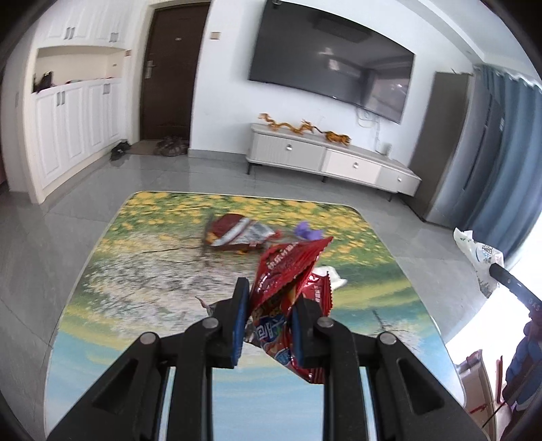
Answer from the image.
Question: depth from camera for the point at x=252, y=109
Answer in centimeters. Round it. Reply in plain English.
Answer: In this image, the depth of the point at x=252, y=109 is roughly 165 cm.

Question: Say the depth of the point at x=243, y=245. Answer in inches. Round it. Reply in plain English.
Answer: The camera sees the point at x=243, y=245 at a depth of 13 in.

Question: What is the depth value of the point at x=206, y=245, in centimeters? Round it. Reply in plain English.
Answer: Relative to the camera, the point at x=206, y=245 sits at a depth of 34 cm.

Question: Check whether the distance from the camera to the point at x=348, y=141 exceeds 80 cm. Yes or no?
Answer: Yes

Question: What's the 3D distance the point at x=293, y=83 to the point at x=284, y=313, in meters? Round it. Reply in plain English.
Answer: Between the point at x=293, y=83 and the point at x=284, y=313, the distance is 1.90 m.

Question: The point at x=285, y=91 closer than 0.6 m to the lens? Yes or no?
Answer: No

